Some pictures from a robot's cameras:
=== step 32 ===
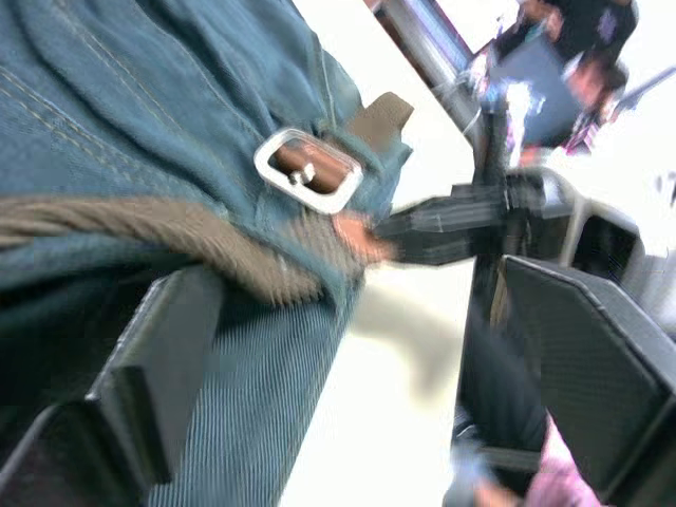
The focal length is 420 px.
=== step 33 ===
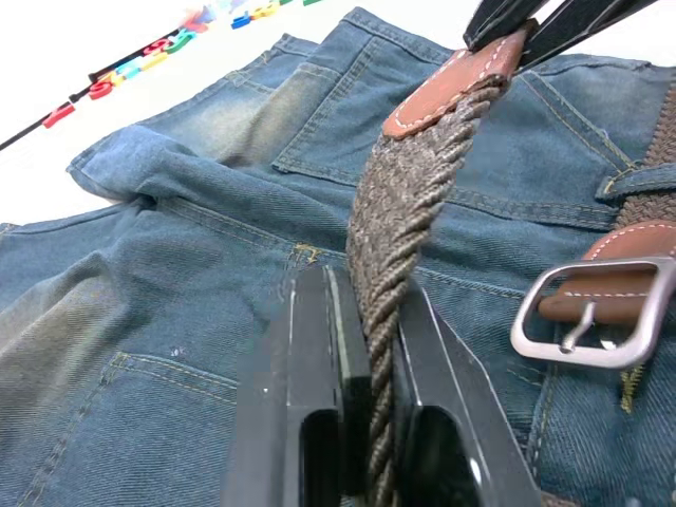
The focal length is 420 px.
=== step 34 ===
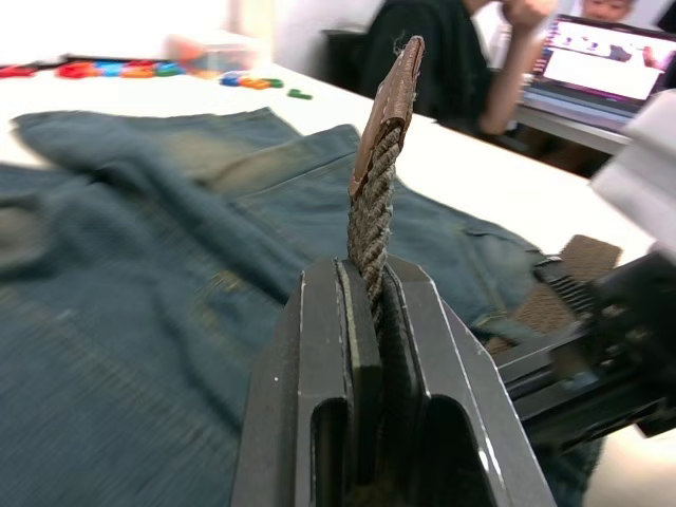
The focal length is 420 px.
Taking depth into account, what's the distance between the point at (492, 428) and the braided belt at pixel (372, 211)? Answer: 4.3 cm
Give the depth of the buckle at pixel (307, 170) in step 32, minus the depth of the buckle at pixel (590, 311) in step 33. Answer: 4.6 cm
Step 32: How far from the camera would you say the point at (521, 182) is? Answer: 19.5 cm
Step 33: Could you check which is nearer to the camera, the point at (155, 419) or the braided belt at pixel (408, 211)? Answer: The braided belt at pixel (408, 211)
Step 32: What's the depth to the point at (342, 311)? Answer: 13.3 cm
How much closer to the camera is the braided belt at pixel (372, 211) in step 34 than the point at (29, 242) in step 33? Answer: 21.9 cm
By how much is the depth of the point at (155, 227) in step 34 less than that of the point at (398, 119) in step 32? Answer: 6.8 cm
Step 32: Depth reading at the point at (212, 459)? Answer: 9.4 cm
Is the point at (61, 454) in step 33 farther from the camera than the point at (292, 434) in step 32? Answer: Yes
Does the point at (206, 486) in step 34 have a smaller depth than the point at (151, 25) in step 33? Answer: Yes
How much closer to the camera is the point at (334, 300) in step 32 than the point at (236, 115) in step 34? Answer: 36.1 cm
